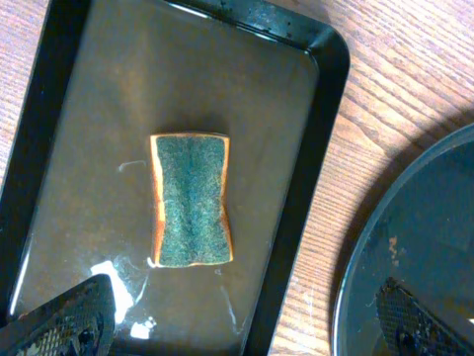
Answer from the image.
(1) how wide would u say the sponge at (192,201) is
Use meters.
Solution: 0.050
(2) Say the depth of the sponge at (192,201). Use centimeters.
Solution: 22.3
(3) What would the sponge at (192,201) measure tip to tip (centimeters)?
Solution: 9.4
